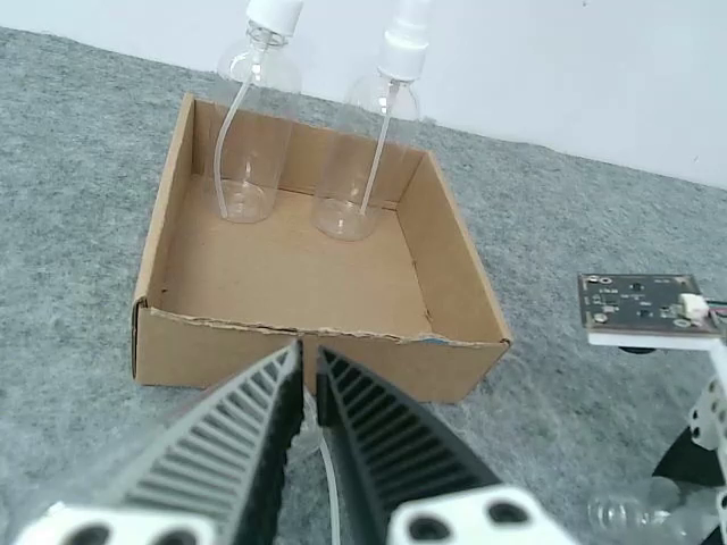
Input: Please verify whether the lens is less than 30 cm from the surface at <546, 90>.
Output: no
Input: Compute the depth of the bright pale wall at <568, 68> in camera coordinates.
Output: 55.2 cm
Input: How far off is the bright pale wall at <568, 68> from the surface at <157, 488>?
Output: 59.1 cm
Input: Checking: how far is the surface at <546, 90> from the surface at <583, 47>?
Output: 5.3 cm
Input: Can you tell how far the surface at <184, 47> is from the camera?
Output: 49.6 cm
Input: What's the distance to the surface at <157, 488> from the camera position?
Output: 8.8 cm
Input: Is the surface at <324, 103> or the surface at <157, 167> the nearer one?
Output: the surface at <157, 167>
